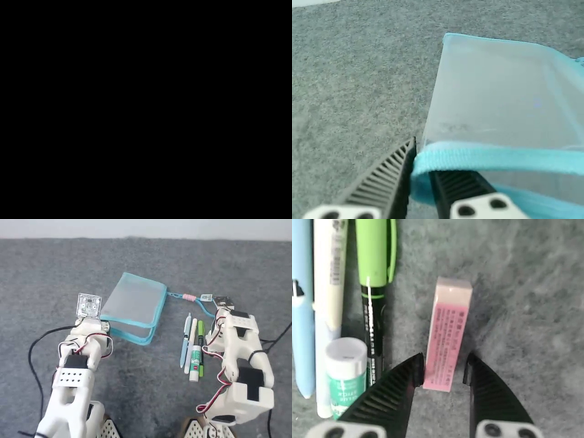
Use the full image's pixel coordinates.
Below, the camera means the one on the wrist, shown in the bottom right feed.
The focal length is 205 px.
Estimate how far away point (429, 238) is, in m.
0.091
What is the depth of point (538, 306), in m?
0.103
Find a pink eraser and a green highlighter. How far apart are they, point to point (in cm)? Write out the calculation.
Pink eraser: at (448, 333), depth ≈ 9.7 cm
Green highlighter: at (374, 251), depth ≈ 8.7 cm
Gap in the image plane ≈ 4.7 cm
Depth gap = 9.7 - 8.7 = 1.0 cm
Total distance = √(gap in the image plane² + depth gap²) = √(4.7² + 1.0²) = 4.8 cm
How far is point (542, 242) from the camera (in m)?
0.089
